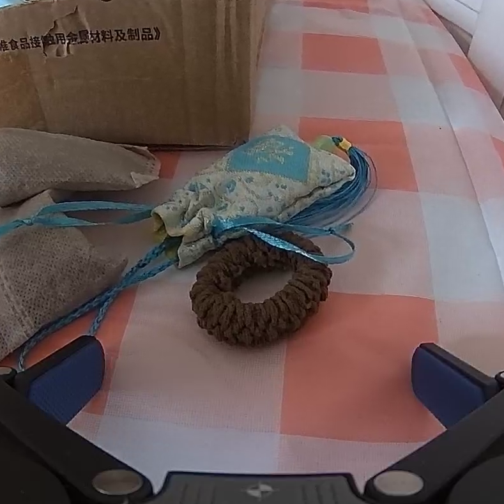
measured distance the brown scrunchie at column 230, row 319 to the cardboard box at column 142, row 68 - 109 millimetres
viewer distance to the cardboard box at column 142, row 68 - 184 millimetres
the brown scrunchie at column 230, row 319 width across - 39 millimetres
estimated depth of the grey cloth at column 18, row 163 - 164 millimetres
